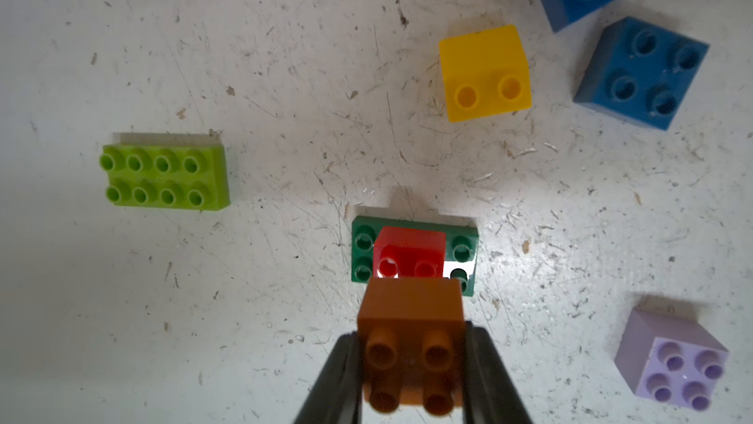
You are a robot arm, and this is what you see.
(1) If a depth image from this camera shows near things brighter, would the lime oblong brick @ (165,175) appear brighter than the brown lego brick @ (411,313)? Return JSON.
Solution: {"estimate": "no"}
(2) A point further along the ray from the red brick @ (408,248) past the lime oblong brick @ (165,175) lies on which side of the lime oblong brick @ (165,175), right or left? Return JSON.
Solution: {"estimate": "left"}
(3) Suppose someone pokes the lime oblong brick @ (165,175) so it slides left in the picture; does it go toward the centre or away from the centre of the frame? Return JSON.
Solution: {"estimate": "away from the centre"}
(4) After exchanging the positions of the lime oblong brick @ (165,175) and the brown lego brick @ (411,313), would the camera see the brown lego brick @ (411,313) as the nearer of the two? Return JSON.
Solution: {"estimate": "no"}
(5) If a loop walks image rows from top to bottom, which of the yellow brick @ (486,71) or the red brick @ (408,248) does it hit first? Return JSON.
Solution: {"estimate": "the yellow brick"}
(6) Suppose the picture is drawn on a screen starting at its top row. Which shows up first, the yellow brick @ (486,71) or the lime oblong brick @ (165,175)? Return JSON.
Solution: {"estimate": "the yellow brick"}
